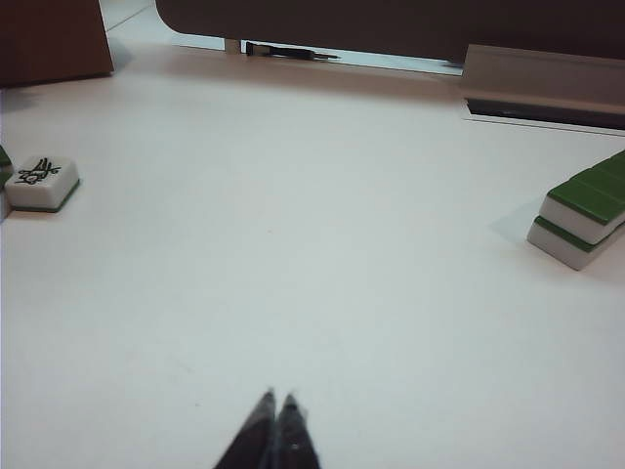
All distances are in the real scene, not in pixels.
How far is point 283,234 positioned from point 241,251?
36 mm

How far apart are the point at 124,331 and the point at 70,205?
140mm

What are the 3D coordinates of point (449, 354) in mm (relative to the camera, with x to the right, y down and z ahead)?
(73, 68, 253)

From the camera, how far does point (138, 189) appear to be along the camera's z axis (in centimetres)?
36.0

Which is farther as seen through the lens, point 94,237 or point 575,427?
point 94,237

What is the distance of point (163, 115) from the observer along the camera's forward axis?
0.47 m

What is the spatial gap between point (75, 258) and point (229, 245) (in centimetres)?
9.8

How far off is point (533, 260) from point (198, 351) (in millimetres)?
241

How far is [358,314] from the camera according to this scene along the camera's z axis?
27.2 cm

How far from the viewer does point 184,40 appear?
0.68 m

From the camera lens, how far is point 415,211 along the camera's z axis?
0.36 meters

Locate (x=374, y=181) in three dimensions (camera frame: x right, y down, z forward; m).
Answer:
(0.048, -0.049, 0.396)

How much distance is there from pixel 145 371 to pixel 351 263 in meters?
0.14

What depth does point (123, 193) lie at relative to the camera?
353 millimetres

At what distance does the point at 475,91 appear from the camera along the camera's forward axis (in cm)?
59.7

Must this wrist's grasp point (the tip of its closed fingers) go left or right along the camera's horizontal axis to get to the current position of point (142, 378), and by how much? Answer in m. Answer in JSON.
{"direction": "left", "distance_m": 0.082}

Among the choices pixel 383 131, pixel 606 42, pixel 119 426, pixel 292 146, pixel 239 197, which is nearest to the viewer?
pixel 119 426

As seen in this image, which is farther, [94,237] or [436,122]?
[436,122]

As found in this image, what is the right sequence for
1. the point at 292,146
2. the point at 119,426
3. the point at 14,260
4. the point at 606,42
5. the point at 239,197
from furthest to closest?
the point at 606,42 > the point at 292,146 > the point at 239,197 > the point at 14,260 > the point at 119,426

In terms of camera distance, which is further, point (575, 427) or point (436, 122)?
point (436, 122)

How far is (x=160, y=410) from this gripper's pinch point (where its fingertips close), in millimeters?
145

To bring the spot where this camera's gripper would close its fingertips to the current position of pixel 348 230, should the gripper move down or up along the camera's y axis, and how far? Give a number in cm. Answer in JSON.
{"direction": "up", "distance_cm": 4.2}

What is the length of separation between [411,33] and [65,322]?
537mm

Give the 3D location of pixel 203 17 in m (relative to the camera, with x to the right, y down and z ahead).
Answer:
(-0.159, -0.296, 0.604)

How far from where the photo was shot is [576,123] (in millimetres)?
534

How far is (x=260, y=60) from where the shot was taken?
0.63 metres

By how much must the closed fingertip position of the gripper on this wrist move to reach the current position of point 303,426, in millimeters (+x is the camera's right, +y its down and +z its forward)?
(1, 54, 118)
